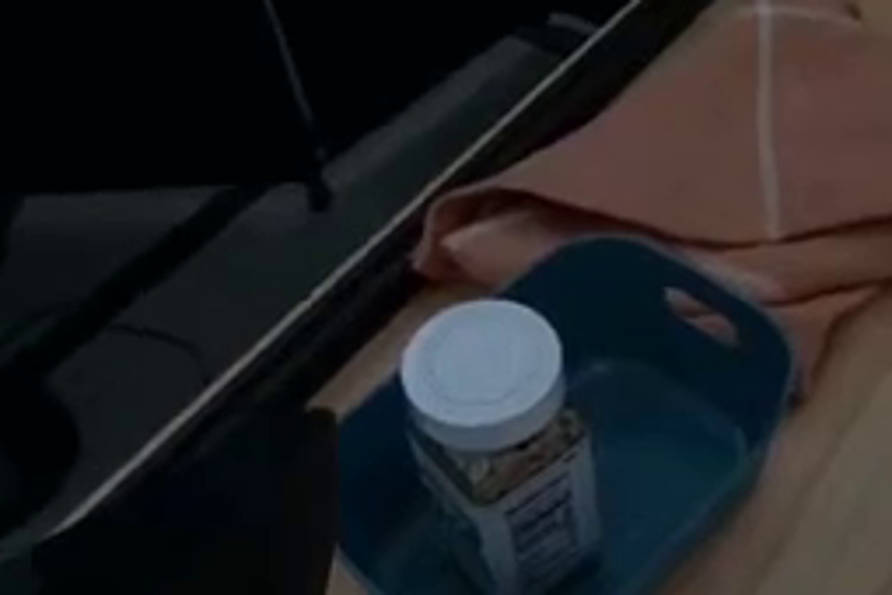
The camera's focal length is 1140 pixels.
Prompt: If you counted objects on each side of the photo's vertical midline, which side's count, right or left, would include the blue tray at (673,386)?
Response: Right.

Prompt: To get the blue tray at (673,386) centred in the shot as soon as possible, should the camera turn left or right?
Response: Right.

